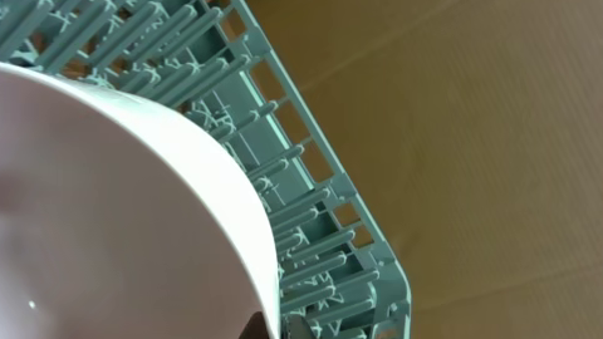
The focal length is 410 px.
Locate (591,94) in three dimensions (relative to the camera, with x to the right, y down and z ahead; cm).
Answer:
(33.4, -8.6, 49.3)

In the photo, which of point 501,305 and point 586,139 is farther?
point 501,305

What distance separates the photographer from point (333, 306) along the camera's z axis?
0.408 metres

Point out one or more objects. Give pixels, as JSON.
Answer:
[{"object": "pale pink round plate", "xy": [42, 239]}]

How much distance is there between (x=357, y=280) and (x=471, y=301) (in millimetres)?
237

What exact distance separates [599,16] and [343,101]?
0.975 feet

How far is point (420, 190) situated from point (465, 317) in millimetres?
198

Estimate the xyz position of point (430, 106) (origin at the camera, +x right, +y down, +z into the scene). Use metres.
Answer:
(0.164, -0.081, 0.538)

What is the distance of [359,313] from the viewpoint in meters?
0.418

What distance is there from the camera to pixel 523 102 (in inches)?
20.06

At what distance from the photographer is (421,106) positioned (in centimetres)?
54.1

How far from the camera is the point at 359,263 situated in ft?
1.505

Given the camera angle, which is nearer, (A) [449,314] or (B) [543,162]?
(B) [543,162]

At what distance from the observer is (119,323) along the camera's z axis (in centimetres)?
13.5

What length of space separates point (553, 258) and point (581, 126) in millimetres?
170

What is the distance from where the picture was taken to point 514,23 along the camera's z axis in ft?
1.621

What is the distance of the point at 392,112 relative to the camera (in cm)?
55.4
